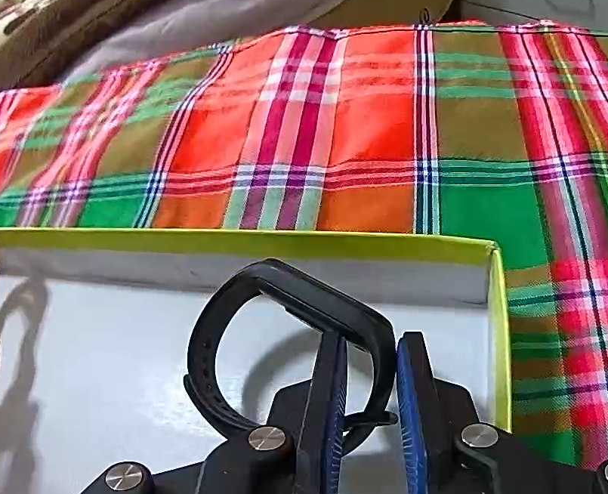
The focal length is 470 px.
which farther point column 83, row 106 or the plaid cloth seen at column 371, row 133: Point column 83, row 106
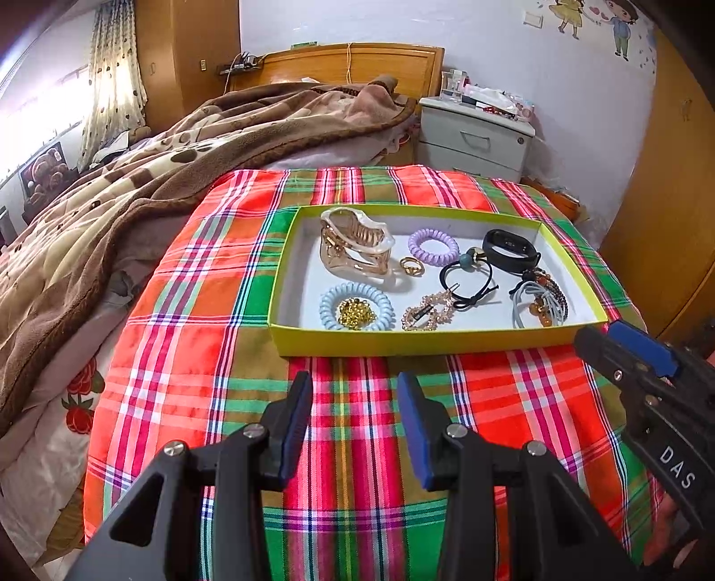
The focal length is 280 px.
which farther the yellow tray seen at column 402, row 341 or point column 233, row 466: The yellow tray seen at column 402, row 341
